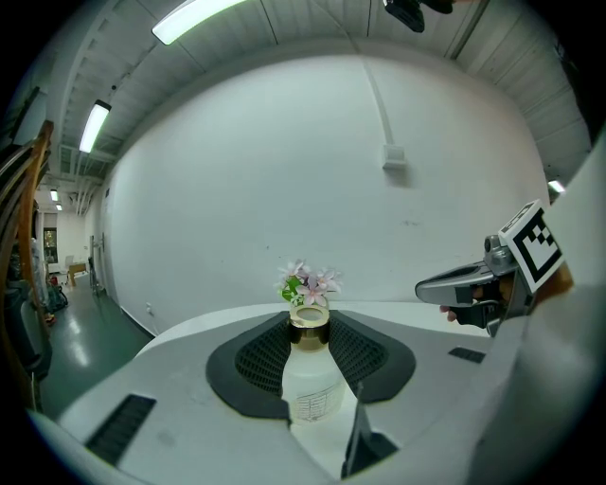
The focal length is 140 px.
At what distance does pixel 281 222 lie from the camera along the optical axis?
0.559m

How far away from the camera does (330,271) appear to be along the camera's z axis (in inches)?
13.19

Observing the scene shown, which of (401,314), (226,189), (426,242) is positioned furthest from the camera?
(226,189)

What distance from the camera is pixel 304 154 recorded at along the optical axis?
0.534 metres

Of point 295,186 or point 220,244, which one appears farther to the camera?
point 220,244

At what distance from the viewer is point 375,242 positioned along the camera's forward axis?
1.649 feet

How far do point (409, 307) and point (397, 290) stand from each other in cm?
8.1

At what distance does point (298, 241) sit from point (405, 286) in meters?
0.465

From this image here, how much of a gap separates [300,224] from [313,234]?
6.5cm

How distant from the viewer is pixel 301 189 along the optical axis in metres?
0.541

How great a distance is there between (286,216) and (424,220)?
55.4 centimetres

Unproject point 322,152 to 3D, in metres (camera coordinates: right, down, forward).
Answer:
(0.069, -0.363, 0.522)

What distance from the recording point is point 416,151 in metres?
0.456

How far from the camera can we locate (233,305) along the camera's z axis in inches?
24.06

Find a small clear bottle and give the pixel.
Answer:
(309,372)

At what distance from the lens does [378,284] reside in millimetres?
504

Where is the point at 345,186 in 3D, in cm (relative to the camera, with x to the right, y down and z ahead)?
(15.2, -21.5, 51.4)

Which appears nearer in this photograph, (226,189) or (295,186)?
(295,186)
